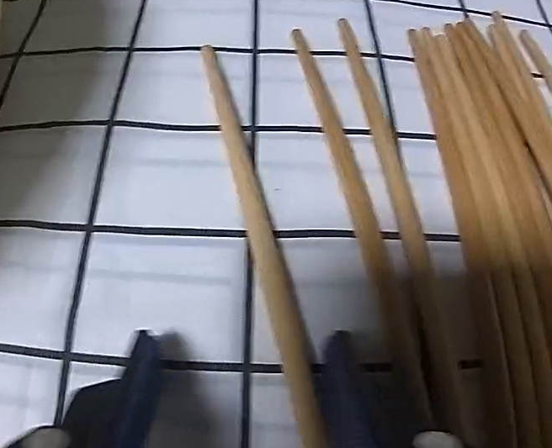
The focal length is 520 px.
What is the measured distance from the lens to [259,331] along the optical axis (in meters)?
0.133

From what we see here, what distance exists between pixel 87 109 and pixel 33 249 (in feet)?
0.181

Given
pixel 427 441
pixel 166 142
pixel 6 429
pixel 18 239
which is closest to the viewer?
pixel 427 441

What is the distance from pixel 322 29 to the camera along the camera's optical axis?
0.640ft

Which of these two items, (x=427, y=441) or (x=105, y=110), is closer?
(x=427, y=441)

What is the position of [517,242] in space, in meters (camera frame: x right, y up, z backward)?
(0.074, -0.006, -0.146)

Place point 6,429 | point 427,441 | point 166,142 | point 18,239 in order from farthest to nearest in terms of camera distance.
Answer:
1. point 166,142
2. point 18,239
3. point 6,429
4. point 427,441

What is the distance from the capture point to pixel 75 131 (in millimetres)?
163

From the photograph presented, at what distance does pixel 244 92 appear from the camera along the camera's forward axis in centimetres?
17.6

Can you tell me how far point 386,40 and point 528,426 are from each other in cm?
15.0

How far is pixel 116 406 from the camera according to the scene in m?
0.089

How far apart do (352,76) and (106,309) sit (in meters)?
0.118

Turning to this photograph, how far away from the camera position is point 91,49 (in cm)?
18.4

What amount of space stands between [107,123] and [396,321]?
11.1cm

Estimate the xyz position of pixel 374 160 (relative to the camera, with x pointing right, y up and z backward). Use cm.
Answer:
(3.2, 2.0, -16.4)

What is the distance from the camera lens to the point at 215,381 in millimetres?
126

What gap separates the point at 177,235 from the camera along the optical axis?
146mm

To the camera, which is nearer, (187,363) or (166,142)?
(187,363)

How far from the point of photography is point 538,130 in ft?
0.561

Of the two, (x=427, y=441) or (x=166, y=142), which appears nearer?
(x=427, y=441)

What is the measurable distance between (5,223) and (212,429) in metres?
0.088

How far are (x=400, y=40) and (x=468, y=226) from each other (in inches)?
3.47

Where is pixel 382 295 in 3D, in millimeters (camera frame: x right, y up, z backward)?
(29, -19, -138)
